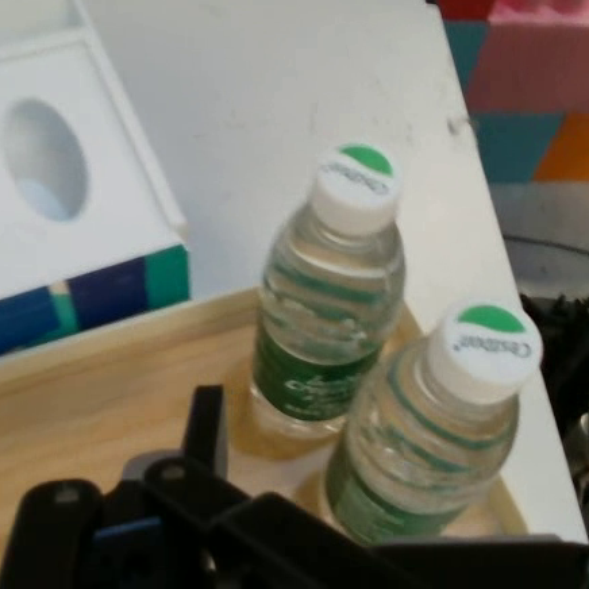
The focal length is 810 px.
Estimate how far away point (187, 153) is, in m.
0.533
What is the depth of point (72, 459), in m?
0.418
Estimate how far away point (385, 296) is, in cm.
31.9
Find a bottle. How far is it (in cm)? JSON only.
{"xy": [335, 272], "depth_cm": 30.5}
